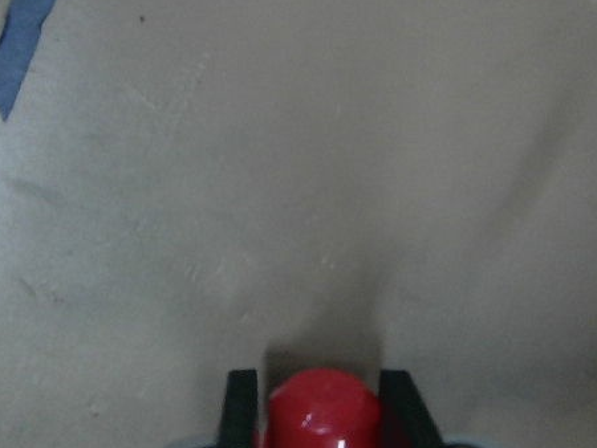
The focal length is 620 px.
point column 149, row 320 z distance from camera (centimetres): 16.2
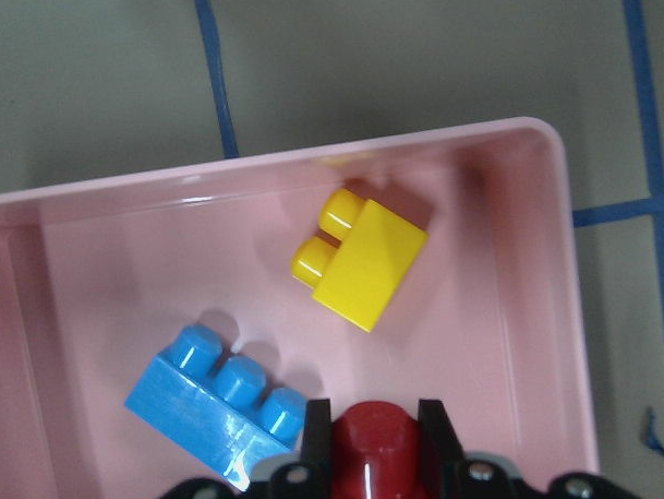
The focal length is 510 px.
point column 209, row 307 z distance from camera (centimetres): 31.7
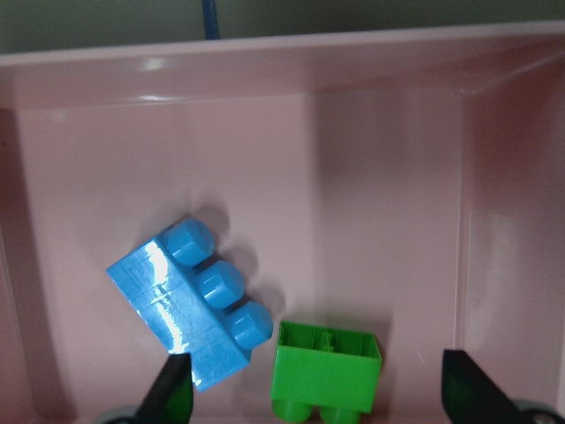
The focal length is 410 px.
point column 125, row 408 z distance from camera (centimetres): 29.6
